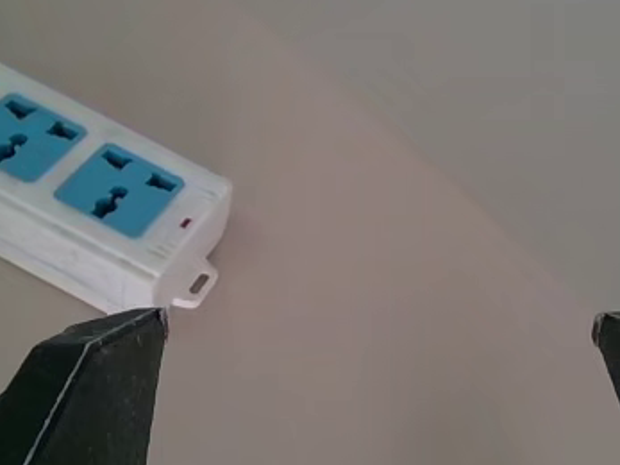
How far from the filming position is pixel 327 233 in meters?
0.325

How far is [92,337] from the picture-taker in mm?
81

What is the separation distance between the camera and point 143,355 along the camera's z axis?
0.095 metres

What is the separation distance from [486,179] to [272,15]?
158 millimetres

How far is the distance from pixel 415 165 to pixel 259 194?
9.6cm

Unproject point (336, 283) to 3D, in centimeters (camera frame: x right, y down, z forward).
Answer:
(1.2, 2.2, 30.8)

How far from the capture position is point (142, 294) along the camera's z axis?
0.832ft

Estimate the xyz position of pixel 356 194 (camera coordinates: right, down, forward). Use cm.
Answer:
(2.3, -1.9, 35.0)

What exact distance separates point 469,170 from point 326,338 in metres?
0.150

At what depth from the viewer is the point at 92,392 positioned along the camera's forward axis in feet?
0.243

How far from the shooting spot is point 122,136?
0.919 feet

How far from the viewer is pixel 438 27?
17.80 inches

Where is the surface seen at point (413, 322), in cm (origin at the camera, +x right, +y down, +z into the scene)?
(4.6, 4.0, 30.8)

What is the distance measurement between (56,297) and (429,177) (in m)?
0.200

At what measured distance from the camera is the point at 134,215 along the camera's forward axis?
0.853 ft

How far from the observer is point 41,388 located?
6.9cm
